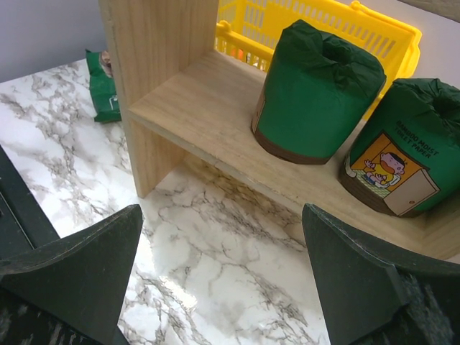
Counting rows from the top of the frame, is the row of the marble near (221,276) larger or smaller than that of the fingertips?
larger
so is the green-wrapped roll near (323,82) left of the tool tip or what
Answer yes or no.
no
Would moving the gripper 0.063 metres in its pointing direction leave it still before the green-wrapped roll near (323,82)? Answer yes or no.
yes
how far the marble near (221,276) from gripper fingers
0.340 metres
